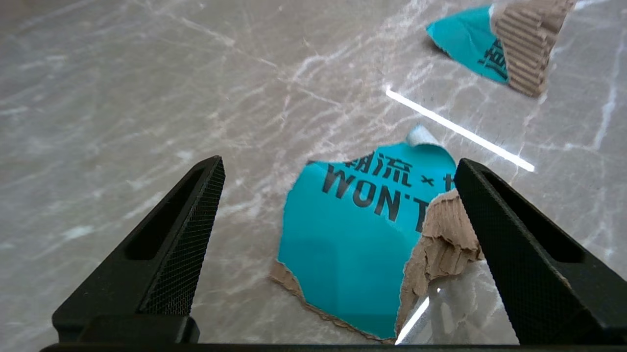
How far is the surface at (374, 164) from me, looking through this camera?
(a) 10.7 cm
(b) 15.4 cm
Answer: (b) 15.4 cm
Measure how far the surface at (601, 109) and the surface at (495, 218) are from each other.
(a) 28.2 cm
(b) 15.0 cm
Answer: (b) 15.0 cm
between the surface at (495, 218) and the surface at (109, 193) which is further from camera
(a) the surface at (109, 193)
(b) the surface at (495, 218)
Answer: (a) the surface at (109, 193)
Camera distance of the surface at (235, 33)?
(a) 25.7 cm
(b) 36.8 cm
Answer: (a) 25.7 cm
